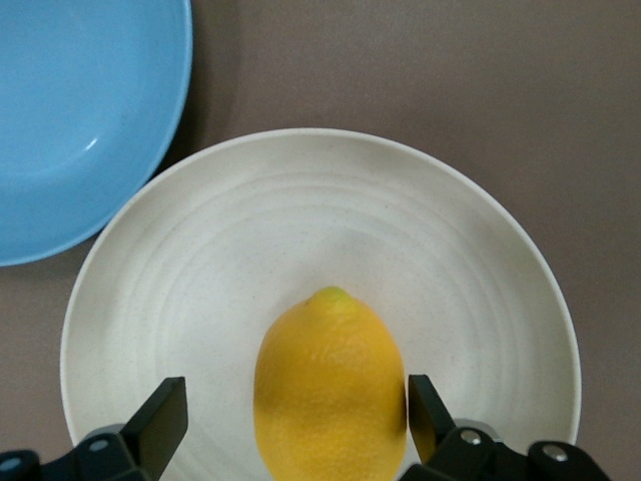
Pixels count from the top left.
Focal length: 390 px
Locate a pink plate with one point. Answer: I'd need a view that shows the pink plate, and this one doesn't.
Locate a cream plate and estimate the distance from the camera (centimetres). Answer: x=481, y=261, 16.6 cm
